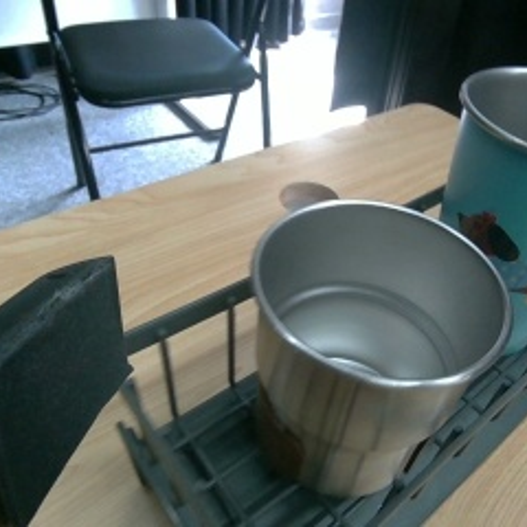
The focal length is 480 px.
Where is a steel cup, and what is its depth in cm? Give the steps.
Pixel: (376, 348)
Endpoints: (290, 477), (420, 215)
Apparent size = √((420 − 290)² + (477 − 215)²) = 292 px
Physical size ≈ 10.4 cm
Depth = focal length × physical size / apparent size = 480 × 10.4 / 292 = 17.1 cm
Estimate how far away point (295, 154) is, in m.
0.45
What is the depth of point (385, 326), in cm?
18.5
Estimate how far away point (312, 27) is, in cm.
257.9
